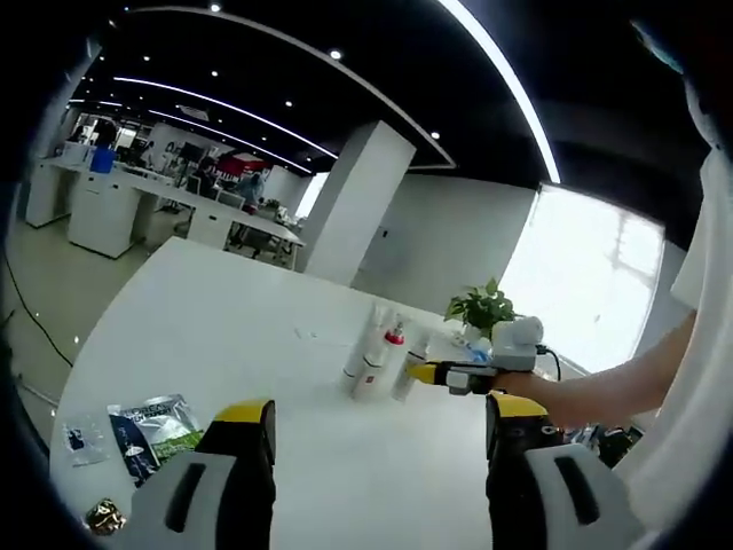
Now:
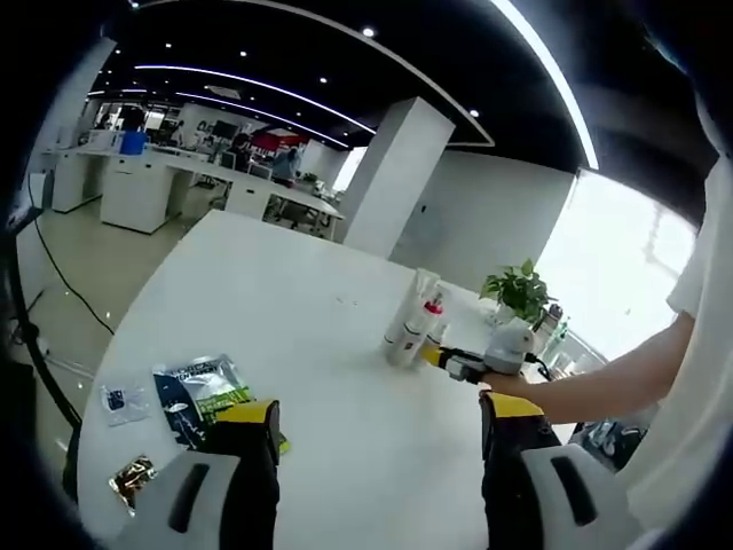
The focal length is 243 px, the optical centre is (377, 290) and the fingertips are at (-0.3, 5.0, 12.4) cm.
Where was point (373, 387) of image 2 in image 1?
[336, 425]
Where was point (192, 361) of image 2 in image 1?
[147, 402]
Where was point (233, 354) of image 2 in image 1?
[187, 394]
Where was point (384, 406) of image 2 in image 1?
[348, 443]
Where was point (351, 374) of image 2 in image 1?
[313, 408]
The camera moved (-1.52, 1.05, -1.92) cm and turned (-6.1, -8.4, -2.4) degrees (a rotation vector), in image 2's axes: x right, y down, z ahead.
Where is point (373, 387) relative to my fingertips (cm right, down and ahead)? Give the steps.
Same point in image 1: (336, 425)
Lens distortion: too large to triangulate
Depth by eye ≈ 36.7 cm
Right of the camera ≈ -0.6 cm
Down from the camera ≈ 15.5 cm
From the fingertips = (right, down, depth) - fingertips = (-0.6, 15.5, 36.7) - (-0.3, 5.0, 12.4) = (-0.3, 10.5, 24.3) cm
If I closed now, would that point be between the fingertips? no
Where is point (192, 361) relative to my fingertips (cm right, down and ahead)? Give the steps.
Same point in image 1: (147, 402)
Lens distortion: too large to triangulate
Depth by eye ≈ 23.2 cm
Right of the camera ≈ -23.4 cm
Down from the camera ≈ 8.9 cm
From the fingertips = (right, down, depth) - fingertips = (-23.4, 8.9, 23.2) - (-0.3, 5.0, 12.4) = (-23.1, 3.9, 10.8) cm
If I closed now, would that point be between the fingertips? no
